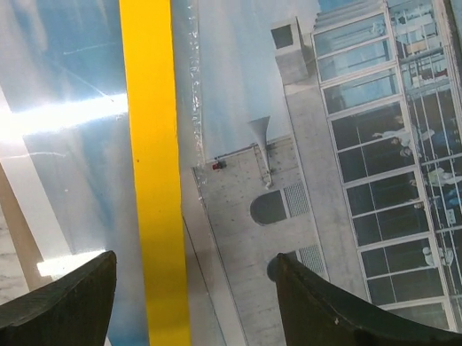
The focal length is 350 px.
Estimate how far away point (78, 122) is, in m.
0.169
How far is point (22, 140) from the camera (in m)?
0.168
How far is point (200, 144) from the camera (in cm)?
17.3
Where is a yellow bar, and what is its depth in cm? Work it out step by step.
Position in the image: (151, 177)
Endpoints: (138, 214), (182, 211)
Span in the image = √((182 − 138)² + (214 − 211)²) = 44 px
Physical span ≈ 2.0 cm
Depth = focal length × physical span ÷ span in the image = 350 × 2.0 ÷ 44 = 15.9 cm
